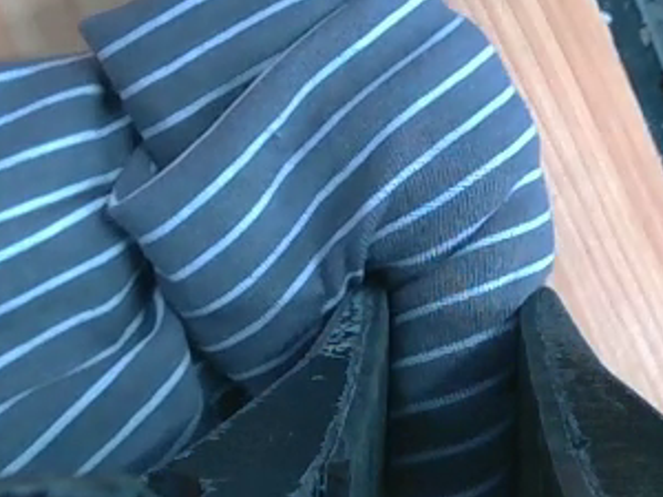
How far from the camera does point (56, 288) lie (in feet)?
0.428

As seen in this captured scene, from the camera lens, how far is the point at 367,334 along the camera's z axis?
0.396ft

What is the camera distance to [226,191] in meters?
0.127

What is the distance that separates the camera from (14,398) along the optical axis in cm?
12.7

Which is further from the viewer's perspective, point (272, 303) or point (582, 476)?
point (272, 303)

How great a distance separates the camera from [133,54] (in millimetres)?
131

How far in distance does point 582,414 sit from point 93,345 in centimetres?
6.8

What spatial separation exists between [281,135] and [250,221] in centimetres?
1.2

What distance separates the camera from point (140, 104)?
131mm

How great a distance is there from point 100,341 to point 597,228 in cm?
11.5

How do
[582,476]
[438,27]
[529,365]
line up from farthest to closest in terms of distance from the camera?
1. [438,27]
2. [529,365]
3. [582,476]

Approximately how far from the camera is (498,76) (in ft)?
0.434

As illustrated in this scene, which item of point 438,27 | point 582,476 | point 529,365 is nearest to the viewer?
point 582,476

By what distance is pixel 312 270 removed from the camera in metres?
0.132

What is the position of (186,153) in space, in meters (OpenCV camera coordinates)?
(-0.018, -0.012, 0.127)

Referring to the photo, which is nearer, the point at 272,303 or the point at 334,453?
the point at 334,453

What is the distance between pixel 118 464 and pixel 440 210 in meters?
0.053

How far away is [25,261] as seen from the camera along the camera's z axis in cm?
12.9

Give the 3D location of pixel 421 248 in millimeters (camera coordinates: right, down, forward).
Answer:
(12, 0, 130)

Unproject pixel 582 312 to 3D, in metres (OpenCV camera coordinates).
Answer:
(0.054, 0.014, 0.200)

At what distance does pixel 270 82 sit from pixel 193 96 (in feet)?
0.037
